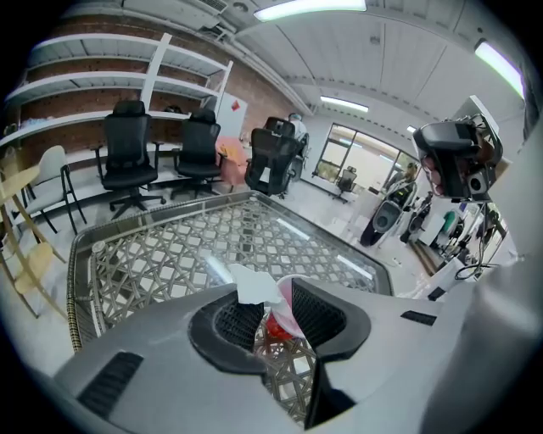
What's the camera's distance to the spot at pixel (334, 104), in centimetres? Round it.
308 centimetres

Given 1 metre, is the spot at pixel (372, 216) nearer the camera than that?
no

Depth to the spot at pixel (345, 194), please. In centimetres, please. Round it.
414 centimetres

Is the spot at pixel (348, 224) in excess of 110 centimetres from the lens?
yes

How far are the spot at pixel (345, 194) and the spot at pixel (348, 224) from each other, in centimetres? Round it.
217 centimetres

